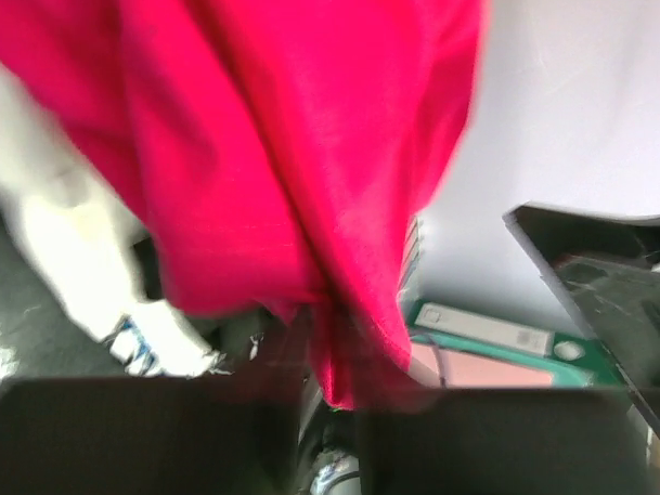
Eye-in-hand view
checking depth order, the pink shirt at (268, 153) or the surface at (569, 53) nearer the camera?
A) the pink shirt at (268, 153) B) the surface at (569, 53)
A
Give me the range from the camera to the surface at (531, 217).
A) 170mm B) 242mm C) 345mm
B
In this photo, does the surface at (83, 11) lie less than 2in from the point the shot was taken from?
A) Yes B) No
B
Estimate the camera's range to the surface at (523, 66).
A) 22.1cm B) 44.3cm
B
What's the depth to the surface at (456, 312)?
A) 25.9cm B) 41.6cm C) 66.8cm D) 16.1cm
C
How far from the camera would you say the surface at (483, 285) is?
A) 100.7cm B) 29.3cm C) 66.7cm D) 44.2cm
C
